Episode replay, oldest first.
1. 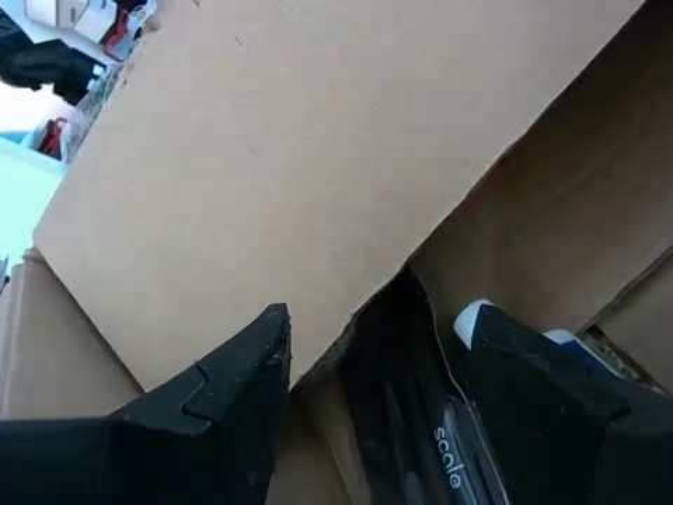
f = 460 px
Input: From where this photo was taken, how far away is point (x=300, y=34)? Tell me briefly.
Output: Maybe 0.133 m.
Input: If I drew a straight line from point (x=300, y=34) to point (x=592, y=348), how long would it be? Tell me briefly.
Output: Straight line: 0.133 m.
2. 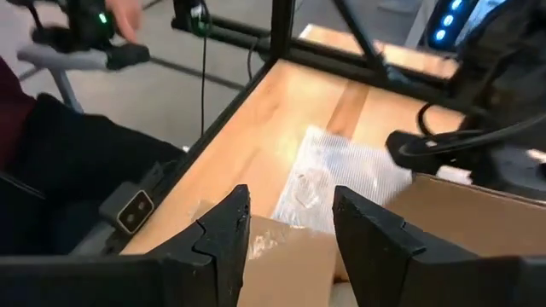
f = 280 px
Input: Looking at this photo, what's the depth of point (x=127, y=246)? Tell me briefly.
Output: 0.322 m.
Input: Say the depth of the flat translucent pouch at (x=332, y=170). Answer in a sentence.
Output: I'd say 0.404 m.
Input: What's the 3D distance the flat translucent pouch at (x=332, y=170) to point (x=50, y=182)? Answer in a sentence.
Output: My estimate is 0.402 m.
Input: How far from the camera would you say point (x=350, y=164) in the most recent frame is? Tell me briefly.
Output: Looks like 0.414 m.
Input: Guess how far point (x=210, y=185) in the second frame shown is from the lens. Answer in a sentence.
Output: It's 0.379 m away.
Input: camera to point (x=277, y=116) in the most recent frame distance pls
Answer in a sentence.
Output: Its depth is about 0.472 m.
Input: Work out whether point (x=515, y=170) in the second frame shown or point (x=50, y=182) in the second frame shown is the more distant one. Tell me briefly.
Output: Point (x=50, y=182) in the second frame shown, I'd say.
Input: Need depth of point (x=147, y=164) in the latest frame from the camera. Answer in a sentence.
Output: The depth is 0.407 m.
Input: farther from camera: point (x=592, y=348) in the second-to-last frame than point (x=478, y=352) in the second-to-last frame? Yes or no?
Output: yes
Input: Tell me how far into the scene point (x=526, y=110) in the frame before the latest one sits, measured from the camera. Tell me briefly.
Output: Roughly 0.109 m from the viewpoint.
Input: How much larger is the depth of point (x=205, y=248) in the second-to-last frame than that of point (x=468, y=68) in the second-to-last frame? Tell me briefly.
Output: 0.033 m.
